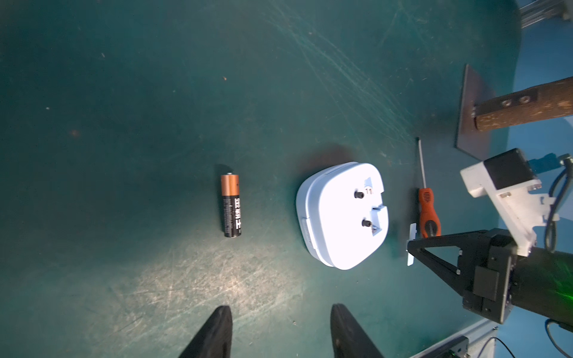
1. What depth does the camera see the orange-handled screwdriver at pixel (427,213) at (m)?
0.298 m
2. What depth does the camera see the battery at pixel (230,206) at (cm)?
16.4 cm
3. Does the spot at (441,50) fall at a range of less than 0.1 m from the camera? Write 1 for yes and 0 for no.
0
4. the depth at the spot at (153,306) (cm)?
15.0 cm
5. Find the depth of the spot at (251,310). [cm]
18.7 cm
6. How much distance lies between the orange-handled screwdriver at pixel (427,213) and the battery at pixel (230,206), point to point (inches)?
11.5 in
